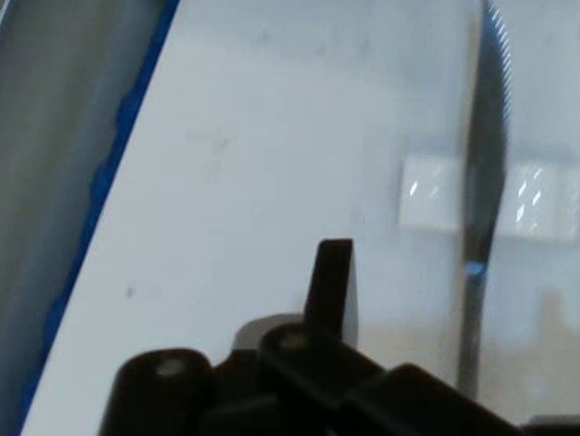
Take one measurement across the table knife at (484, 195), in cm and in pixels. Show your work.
Physical span ~ 1.7 cm
Opposite edges: (462, 194), (501, 197)
Span in the image = sqrt((501 - 462)**2 + (197 - 194)**2) = 39 px
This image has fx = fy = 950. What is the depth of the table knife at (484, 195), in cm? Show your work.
Distance from the camera = focal length * physical span / span in the image = 950 * 1.7 / 39 = 41.4 cm
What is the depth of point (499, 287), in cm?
39.1
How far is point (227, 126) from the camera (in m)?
0.431
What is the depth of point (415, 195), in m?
0.394
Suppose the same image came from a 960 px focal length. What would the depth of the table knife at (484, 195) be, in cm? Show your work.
Distance from the camera = focal length * physical span / span in the image = 960 * 1.7 / 39 = 41.8 cm
